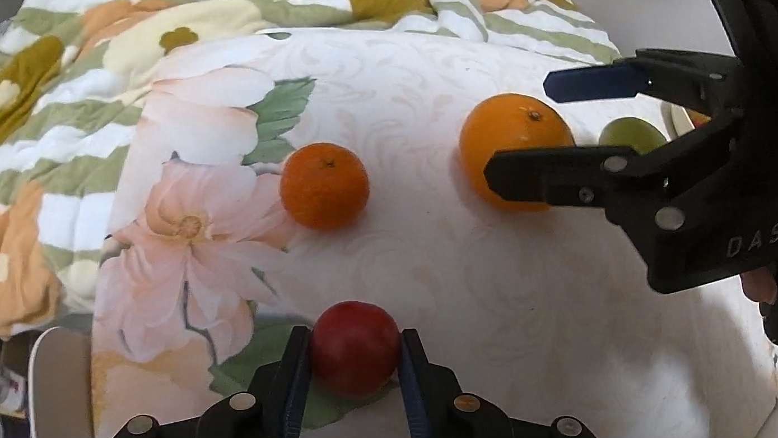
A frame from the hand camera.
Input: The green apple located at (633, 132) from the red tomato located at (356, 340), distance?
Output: around 0.196 m
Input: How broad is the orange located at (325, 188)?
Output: around 0.035 m
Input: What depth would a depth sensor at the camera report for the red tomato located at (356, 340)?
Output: around 0.104 m
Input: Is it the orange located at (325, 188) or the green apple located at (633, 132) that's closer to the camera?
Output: the orange
